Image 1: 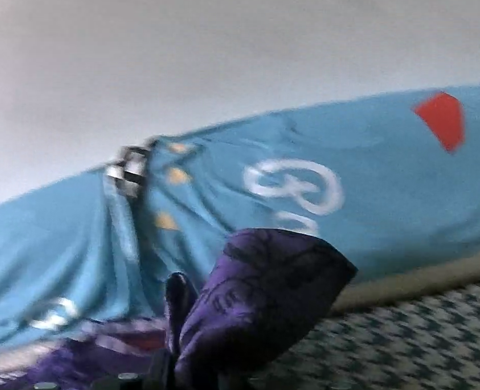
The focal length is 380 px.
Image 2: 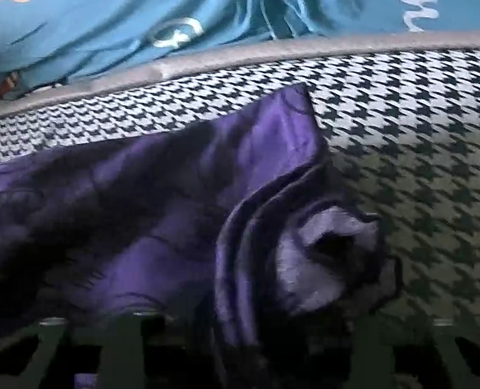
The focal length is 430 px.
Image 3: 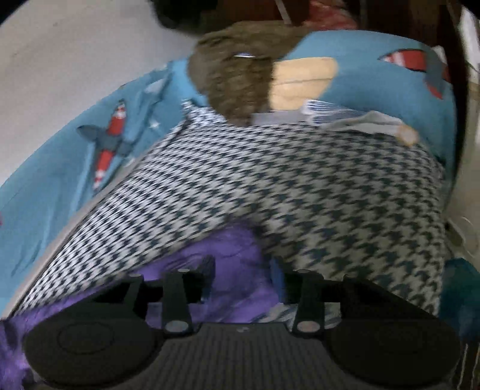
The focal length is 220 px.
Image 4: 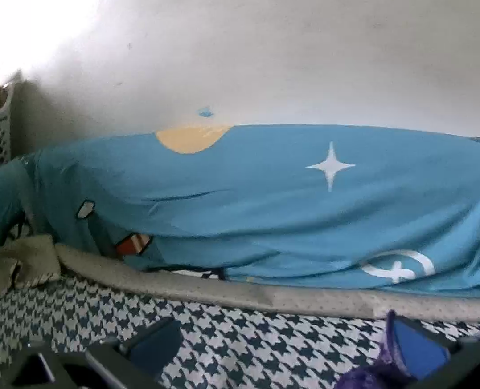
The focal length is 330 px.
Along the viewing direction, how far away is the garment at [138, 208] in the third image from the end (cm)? 21.0 cm
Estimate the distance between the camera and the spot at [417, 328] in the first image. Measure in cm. 27.9 cm
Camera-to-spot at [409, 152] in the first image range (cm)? 35.1 cm
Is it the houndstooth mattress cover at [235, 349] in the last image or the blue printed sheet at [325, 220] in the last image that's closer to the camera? The houndstooth mattress cover
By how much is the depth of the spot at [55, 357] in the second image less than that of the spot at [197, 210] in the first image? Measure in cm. 28.5 cm
